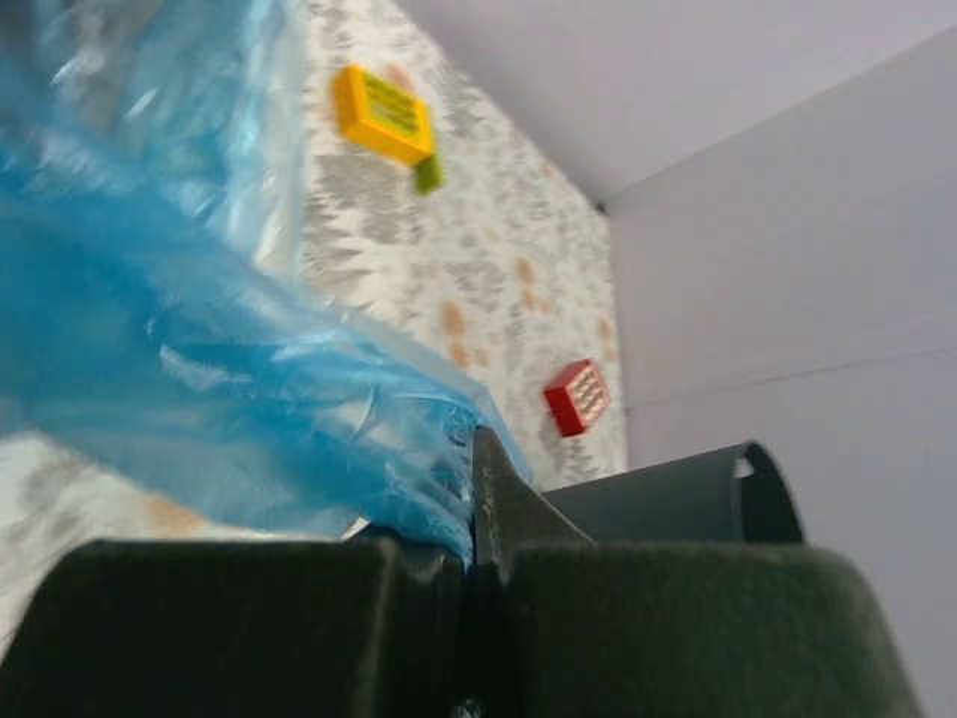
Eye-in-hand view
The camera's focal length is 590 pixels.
What is the true length of the yellow block located at column 380, row 115, not its size in pixels? Write numbers in words.
eleven centimetres
I'm wondering how far the yellow block located at column 380, row 115 is from the dark round trash bin located at column 725, row 494. Write numbers in words.
forty-five centimetres
Okay, the dark round trash bin located at column 725, row 494 versus the yellow block located at column 380, row 115: which one's closer to the camera?
the dark round trash bin
